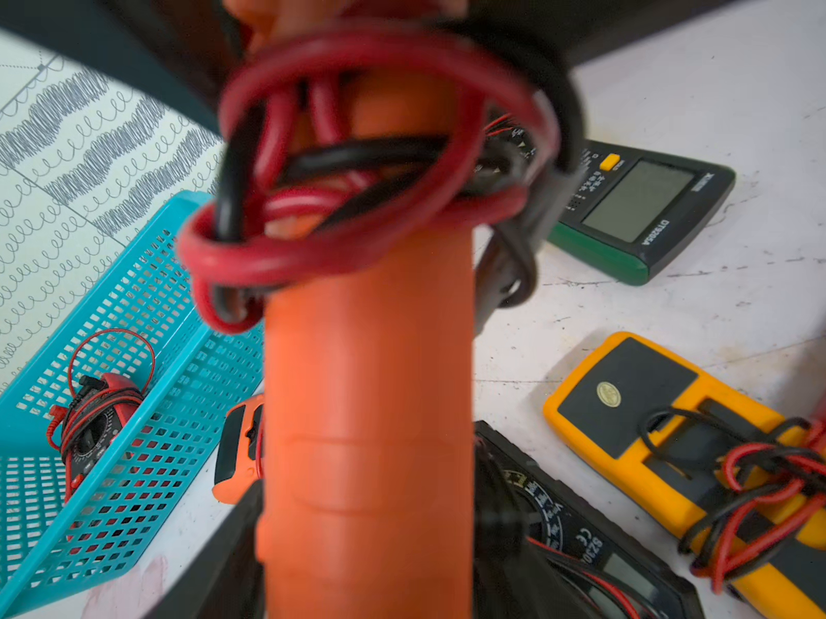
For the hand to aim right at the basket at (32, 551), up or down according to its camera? down
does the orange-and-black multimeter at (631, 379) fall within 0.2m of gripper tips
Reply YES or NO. YES
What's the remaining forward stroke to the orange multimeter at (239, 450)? 0.13m
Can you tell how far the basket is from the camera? 0.23m
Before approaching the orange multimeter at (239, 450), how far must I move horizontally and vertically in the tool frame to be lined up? 0.10m to the left; 0.13m down
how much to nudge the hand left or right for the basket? 0.22m to the left
